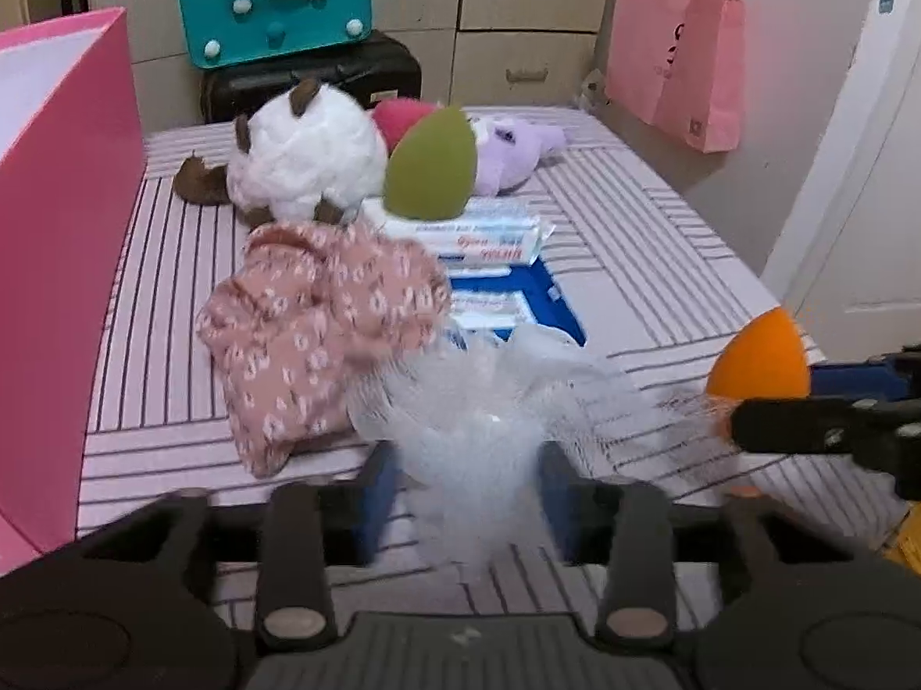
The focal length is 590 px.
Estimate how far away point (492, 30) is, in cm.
110.8
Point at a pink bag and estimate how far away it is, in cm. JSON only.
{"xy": [680, 56], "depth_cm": 87.0}
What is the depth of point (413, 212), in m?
0.263
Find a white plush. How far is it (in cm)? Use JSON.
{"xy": [301, 154], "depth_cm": 25.8}
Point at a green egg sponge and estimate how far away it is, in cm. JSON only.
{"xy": [431, 165], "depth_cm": 25.6}
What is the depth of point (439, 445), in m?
0.137
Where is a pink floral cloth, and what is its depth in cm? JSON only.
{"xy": [316, 321], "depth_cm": 18.0}
